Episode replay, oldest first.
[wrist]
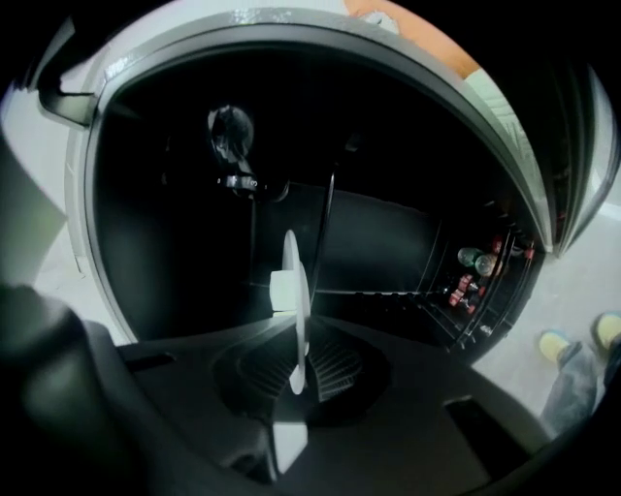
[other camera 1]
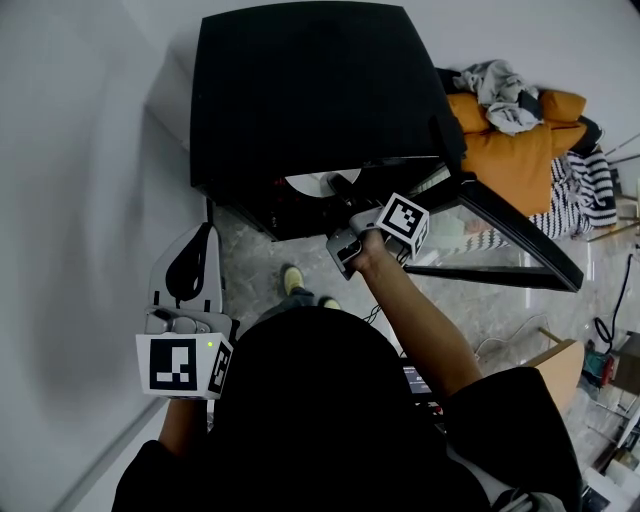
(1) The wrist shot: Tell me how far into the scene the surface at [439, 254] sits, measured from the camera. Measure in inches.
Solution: 14.5in
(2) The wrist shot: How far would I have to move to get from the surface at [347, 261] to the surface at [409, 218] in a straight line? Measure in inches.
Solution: 7.8in
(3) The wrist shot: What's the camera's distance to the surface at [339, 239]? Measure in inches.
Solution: 14.0in
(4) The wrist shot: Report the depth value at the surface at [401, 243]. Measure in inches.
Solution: 14.1in
